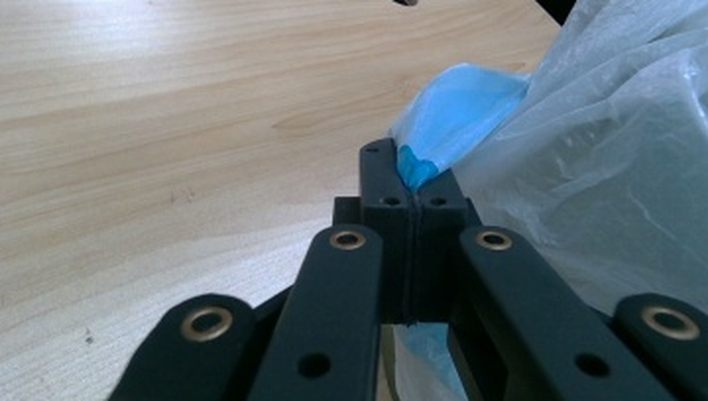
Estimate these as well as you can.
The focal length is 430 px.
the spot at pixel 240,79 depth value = 306 mm
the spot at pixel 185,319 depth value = 63 mm
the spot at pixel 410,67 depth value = 387 mm
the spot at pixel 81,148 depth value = 238 mm
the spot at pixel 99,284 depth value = 207 mm
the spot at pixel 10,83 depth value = 243 mm
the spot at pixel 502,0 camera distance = 537 mm
